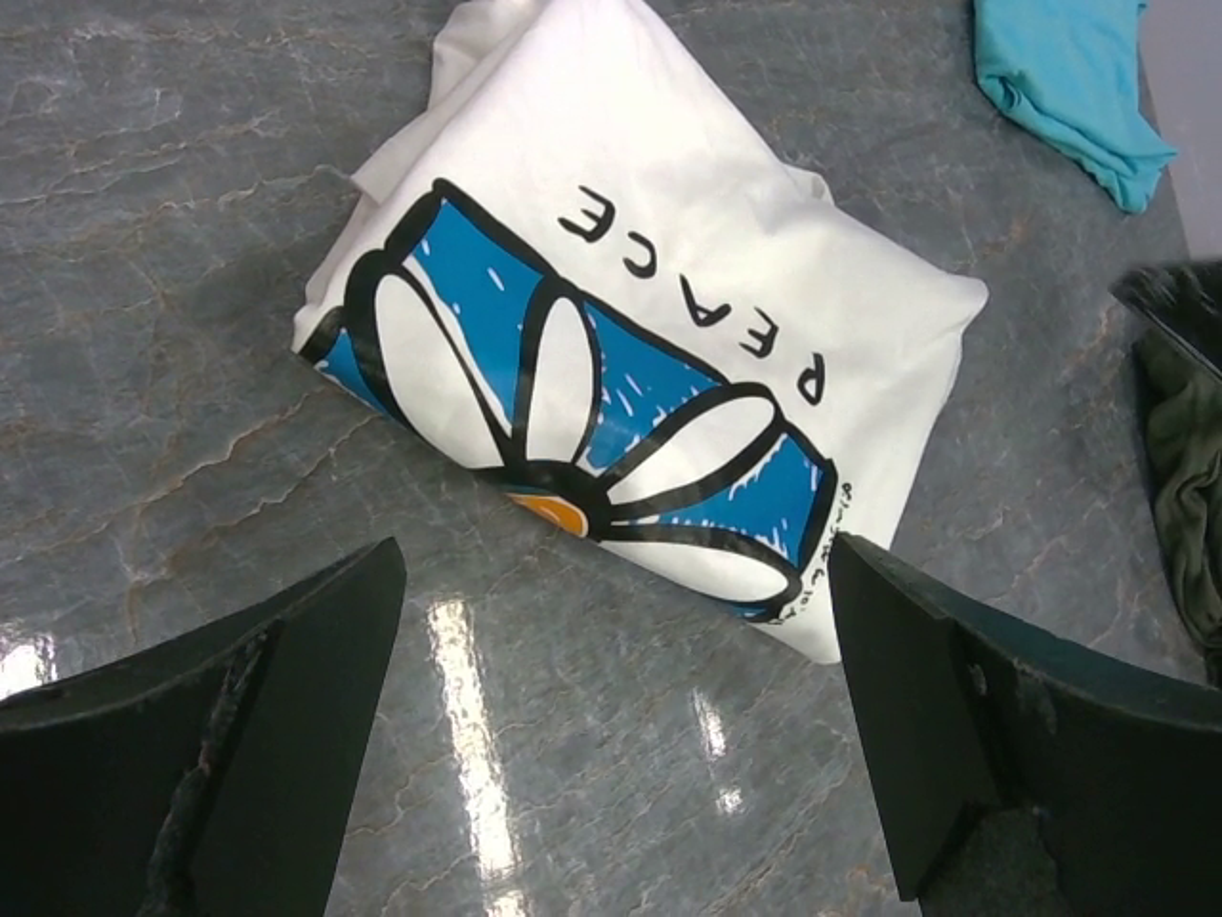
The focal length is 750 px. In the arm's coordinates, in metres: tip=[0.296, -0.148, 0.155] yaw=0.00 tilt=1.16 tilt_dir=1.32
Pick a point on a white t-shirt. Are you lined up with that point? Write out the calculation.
White t-shirt: at (625, 314)
Going straight down, the gripper lands at: (421, 588)
Gap right in the picture ≈ 0.060 m
Gap up in the picture ≈ 0.102 m
Picture right, in the arm's axes = (cos(yaw), sin(yaw)) = (cos(0.00), sin(0.00)) = (1.000, 0.000)
Picture up, in the arm's axes = (-sin(yaw), cos(yaw)) = (0.000, 1.000)
Move = gap right × picture right + gap up × picture up = 0.060 × (1.000, 0.000) + 0.102 × (0.000, 1.000) = (0.060, 0.102) m
Goal = tip + move = (0.296, -0.148) + (0.060, 0.102) = (0.356, -0.046) m
Length of the move = √(0.060² + 0.102²) = 0.118 m
Lined up (within 0.02 m)? 0.118 ≥ 0.02, so no
